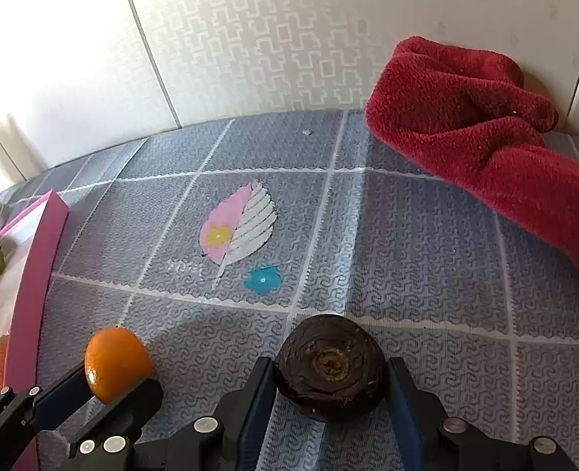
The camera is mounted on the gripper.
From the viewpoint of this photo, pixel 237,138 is 25.8 centimeters away.
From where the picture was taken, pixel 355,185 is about 18.9 centimeters away.
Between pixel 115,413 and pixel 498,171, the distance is 20.4 centimeters.
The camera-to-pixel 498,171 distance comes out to 12.9 centimeters.
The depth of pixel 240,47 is 23.8 centimeters.
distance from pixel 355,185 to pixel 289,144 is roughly 7.3 centimeters
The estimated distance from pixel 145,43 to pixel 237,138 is 14.5 centimeters.
